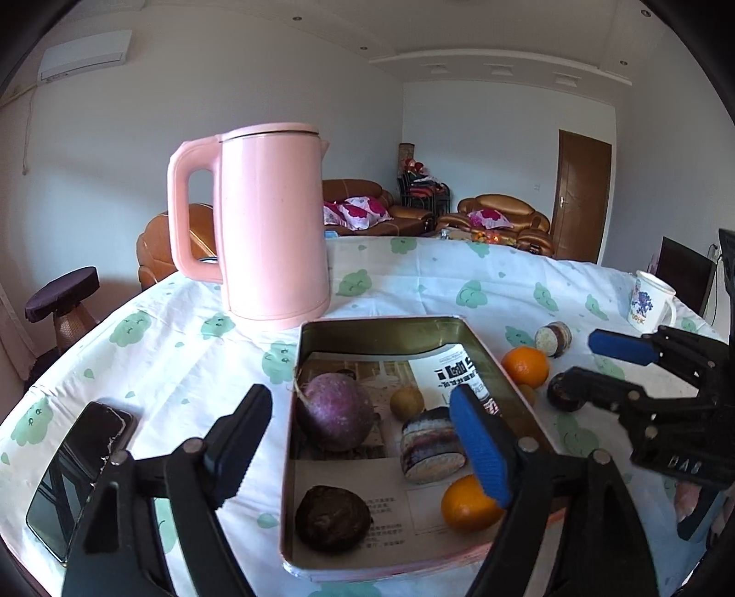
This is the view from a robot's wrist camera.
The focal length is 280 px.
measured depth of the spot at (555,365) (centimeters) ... 25.3
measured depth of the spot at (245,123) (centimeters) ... 202.6
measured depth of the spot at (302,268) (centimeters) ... 30.7
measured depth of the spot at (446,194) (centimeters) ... 392.4
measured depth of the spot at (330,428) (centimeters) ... 15.2
